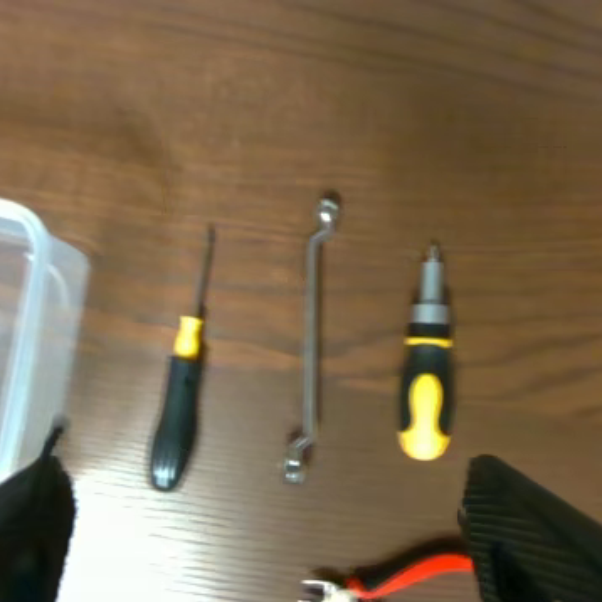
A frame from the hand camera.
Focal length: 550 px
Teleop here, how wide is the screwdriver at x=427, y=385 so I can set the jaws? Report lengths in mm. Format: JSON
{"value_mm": 24}

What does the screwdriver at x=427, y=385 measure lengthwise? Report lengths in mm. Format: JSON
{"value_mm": 126}

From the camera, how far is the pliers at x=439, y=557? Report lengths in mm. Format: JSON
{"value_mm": 314}

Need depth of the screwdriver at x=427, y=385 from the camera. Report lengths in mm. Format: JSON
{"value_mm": 296}

